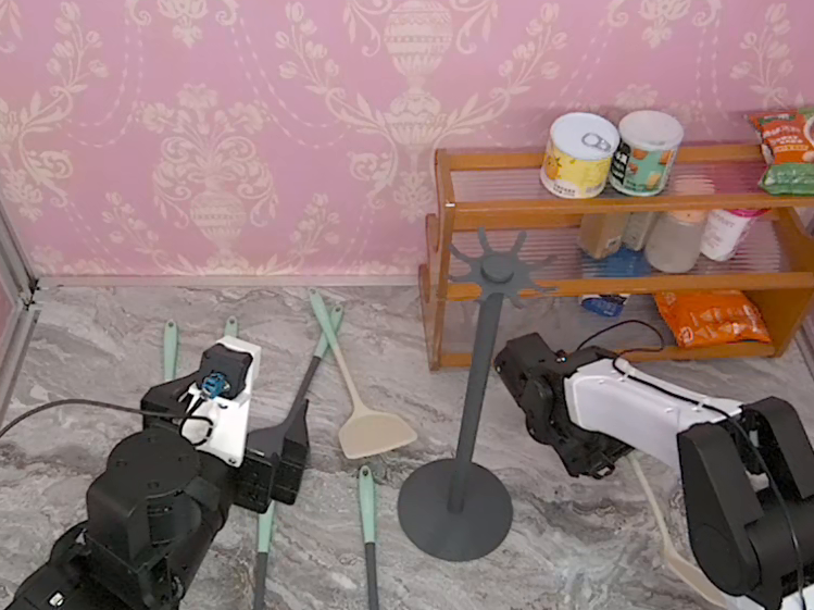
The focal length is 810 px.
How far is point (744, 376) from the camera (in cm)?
111.7
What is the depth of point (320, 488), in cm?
100.8
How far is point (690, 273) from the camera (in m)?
1.026
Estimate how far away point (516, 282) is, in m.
0.678
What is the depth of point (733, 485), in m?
0.580
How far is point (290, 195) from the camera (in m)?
1.142
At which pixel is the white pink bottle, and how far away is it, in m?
(726, 226), 0.985 m
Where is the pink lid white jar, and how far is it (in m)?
(675, 239), 1.007 m
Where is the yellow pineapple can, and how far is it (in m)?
(576, 164), 0.874 m
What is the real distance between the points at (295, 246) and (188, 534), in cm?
73.9
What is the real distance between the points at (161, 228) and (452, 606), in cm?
67.6
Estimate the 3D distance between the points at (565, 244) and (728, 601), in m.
0.572
